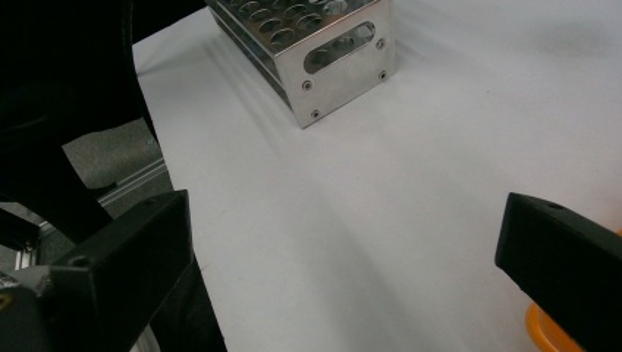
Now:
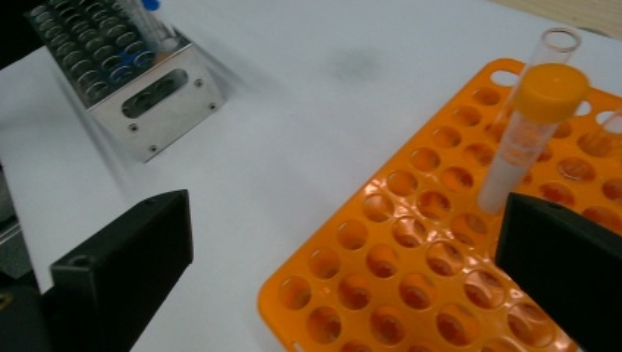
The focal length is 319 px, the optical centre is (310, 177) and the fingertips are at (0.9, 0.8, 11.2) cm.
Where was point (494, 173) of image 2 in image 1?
out of view
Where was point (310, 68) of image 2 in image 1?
[505, 40]
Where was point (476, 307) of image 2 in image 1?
out of view
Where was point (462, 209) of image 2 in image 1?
out of view
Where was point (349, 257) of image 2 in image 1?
out of view
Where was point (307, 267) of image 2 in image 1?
out of view
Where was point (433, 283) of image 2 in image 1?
out of view
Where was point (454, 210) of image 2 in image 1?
out of view
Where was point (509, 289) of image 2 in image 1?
out of view
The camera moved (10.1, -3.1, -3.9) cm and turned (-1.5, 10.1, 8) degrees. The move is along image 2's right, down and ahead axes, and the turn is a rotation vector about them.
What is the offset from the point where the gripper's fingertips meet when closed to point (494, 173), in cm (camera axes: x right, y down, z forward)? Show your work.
Match in image 1: out of view, so can't triangulate
Depth by eye ≈ 15.3 cm
Right of the camera = (x − centre x) × depth / focal length = (494 − 310) × 15.3 / 319 = 8.8 cm
Down from the camera = (y − centre y) × depth / focal length = (173 − 177) × 15.3 / 319 = -0.2 cm
Offset = (right, down, depth) − fingertips = (8.8, -0.2, 15.3) − (0.9, 0.8, 11.2) = (7.9, -1.0, 4.1) cm
Between the fingers? no
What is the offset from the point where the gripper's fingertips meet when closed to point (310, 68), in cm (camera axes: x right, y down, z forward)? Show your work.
Match in image 1: (505, 40)
Lens distortion: small
With the camera's turn undone = (505, 40) rotated by (1.5, -10.1, -8) degrees = (417, 21)
Disparity in x = 417 − 310 = 107 px
Pixels from centre = 417 − 310 = 107 px
Depth = (focal length × move right − pixels from centre × move ahead) / disparity = (319 × 10.1 − 107 × (-3.9)) / 107 = (3221.9 − (-417.3)) / 107 = 3639.2 / 107 = 34.0 cm
Right of the camera = (x − centre x) × depth / focal length = (310 − 310) × 34.0 / 319 = 0.0 cm
Down from the camera = (y − centre y) × depth / focal length = (68 − 177) × 34.0 / 319 = -11.6 cm
Offset = (right, down, depth) − fingertips = (0.0, -11.6, 34.0) − (0.9, 0.8, 11.2) = (-0.9, -12.4, 22.8) cm
Between the fingers? no
